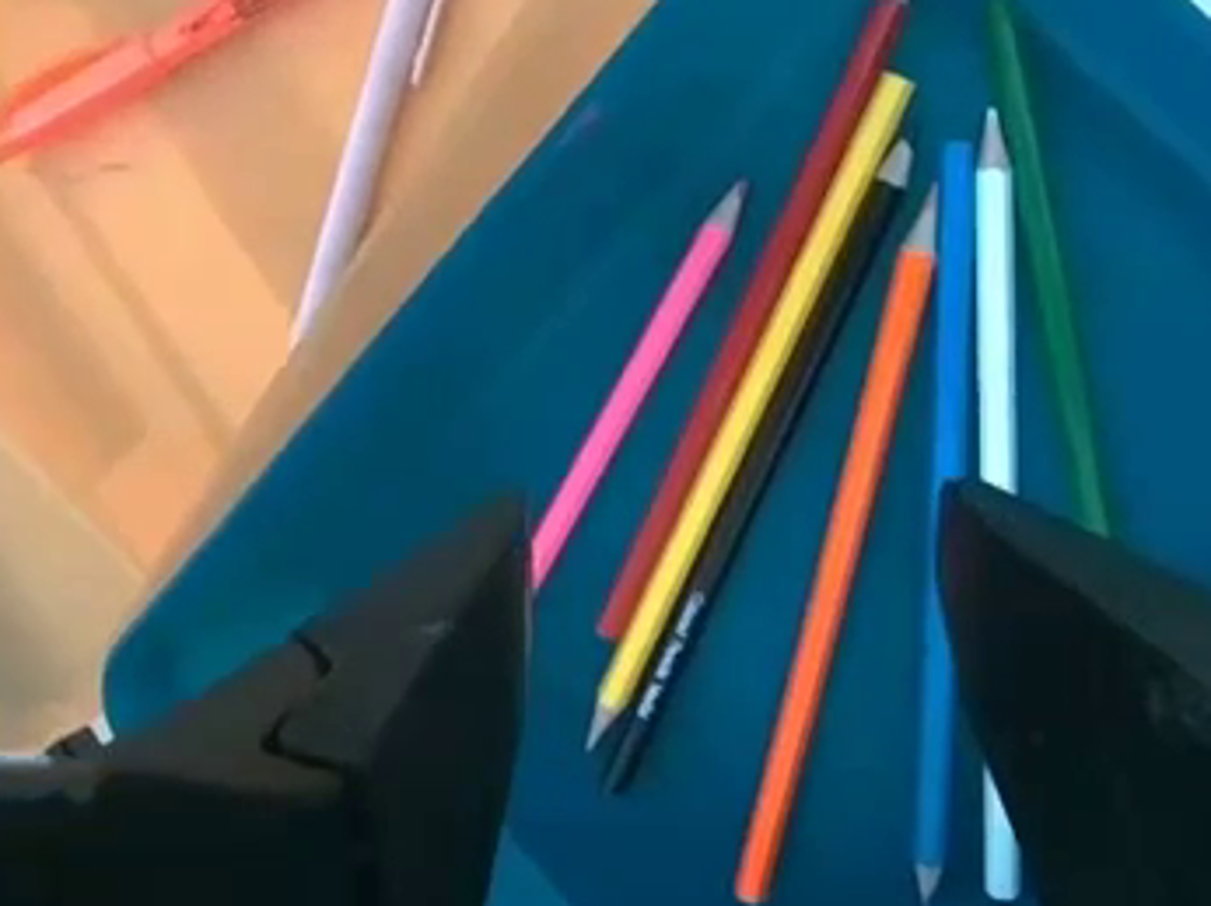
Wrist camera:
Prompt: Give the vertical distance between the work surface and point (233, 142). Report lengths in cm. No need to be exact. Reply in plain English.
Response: Its height is 0cm.

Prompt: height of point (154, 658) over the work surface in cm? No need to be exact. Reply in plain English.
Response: It's 6cm up.

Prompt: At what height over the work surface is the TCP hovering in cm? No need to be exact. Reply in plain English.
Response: The drop is 15cm.

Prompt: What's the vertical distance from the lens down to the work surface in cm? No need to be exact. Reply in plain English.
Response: It's 26cm up.

